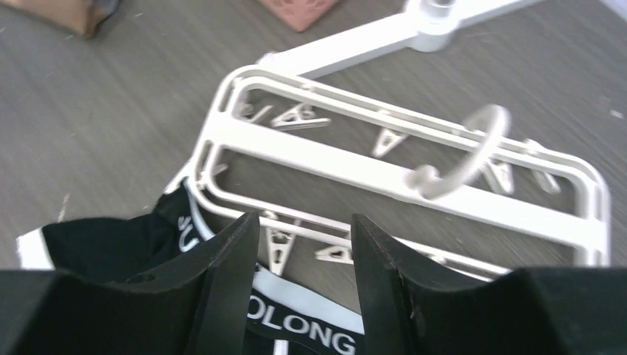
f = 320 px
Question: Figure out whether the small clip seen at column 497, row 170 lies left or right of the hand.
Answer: right

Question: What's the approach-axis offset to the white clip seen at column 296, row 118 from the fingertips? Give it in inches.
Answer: 6.3

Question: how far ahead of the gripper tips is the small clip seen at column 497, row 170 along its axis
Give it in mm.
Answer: 117

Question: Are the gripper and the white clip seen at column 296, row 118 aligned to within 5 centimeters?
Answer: No

